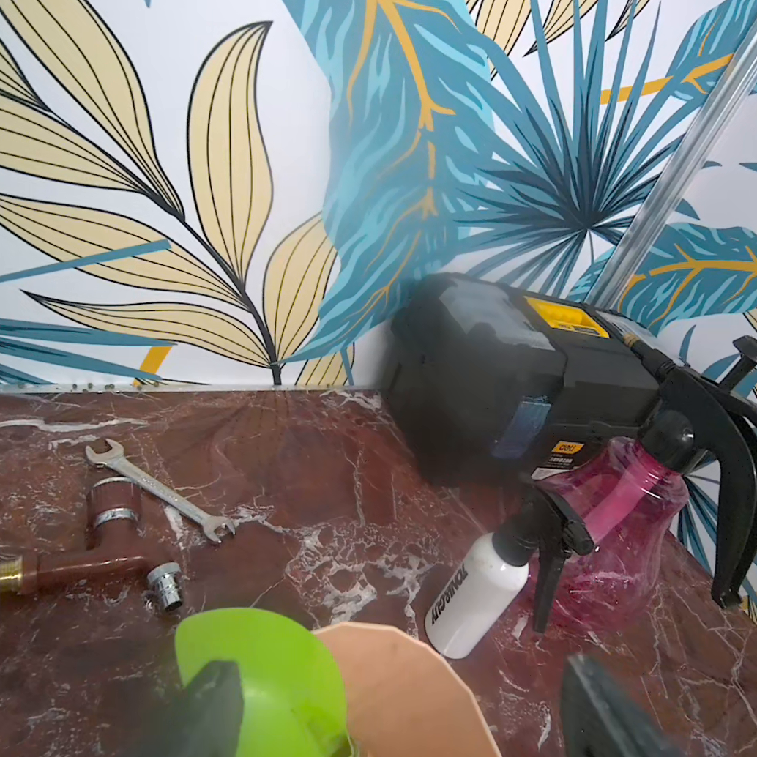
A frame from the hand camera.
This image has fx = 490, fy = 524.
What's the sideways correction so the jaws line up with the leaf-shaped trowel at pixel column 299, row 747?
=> 4.5 centimetres left
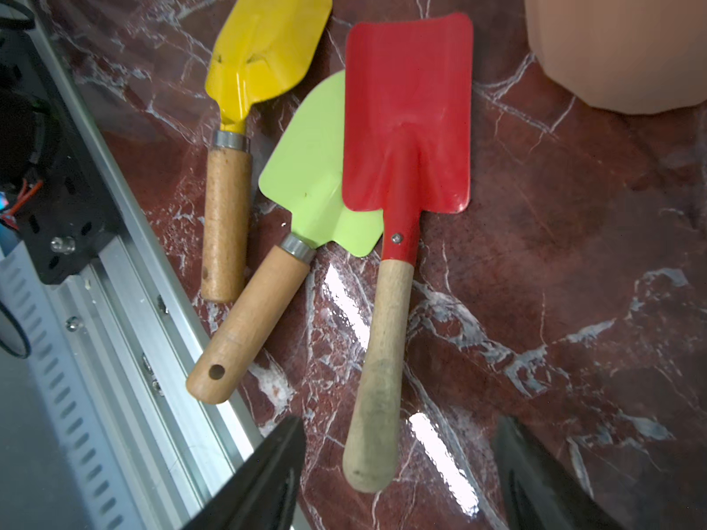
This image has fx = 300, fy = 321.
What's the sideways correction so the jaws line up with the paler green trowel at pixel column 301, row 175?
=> 5.7 centimetres left
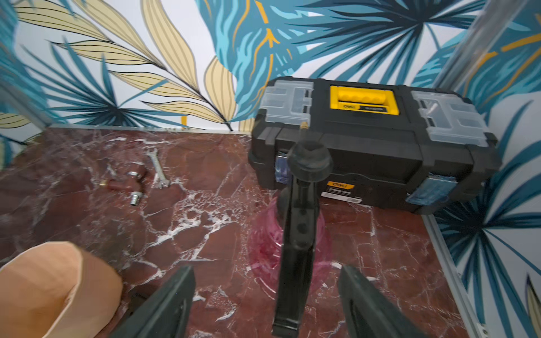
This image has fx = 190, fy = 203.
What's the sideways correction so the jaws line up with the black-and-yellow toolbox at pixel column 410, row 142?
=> 23.2 centimetres right
